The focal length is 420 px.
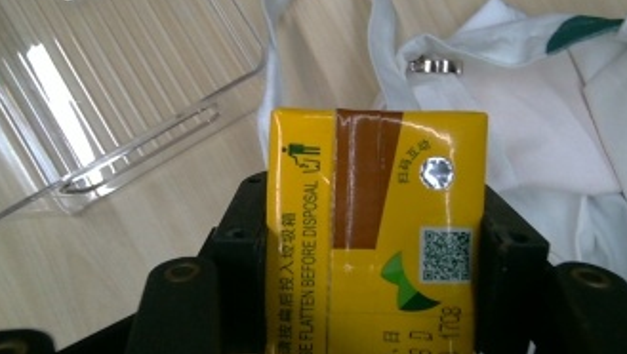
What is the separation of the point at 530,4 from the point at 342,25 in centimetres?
13.6

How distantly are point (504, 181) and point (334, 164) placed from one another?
0.626ft

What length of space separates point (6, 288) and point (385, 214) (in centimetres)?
27.8

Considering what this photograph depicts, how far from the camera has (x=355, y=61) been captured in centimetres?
27.8

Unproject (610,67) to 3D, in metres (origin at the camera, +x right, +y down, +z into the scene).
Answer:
(0.168, -0.062, 0.229)

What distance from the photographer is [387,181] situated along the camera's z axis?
74 millimetres

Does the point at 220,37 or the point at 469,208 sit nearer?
the point at 469,208

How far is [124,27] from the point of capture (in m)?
0.27

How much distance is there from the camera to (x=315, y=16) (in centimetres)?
27.8

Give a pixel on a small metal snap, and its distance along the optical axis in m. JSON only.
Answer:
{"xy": [433, 63], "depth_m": 0.260}

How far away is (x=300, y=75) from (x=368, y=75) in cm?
4.6

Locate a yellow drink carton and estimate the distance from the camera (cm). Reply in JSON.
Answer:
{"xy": [376, 248], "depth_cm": 7.4}

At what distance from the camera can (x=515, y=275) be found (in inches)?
2.70

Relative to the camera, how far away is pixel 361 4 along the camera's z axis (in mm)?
281

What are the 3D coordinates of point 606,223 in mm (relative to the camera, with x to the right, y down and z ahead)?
(190, 30, 263)

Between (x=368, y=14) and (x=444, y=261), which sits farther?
(x=368, y=14)

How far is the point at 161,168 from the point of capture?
0.873ft

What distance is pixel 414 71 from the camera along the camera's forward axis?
26.3 cm
